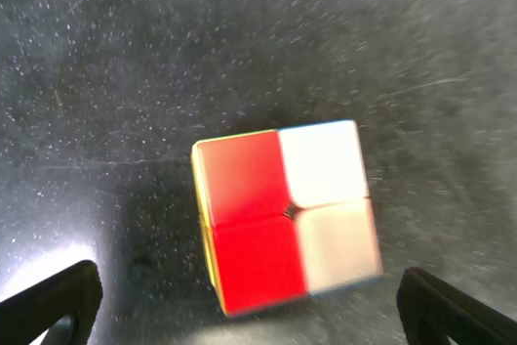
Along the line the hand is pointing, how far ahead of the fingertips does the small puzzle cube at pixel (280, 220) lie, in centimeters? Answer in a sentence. In the gripper's forward direction, the gap from the tips to the small puzzle cube at pixel (280, 220) measures 1.8 centimeters.
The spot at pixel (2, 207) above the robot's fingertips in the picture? Yes.
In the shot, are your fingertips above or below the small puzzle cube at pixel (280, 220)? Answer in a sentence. The fingertips appear below the small puzzle cube at pixel (280, 220) in the shot.
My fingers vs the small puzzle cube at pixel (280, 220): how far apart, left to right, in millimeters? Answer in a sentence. Lining my fingers up with the small puzzle cube at pixel (280, 220) takes a sideways move of 10 millimeters right.
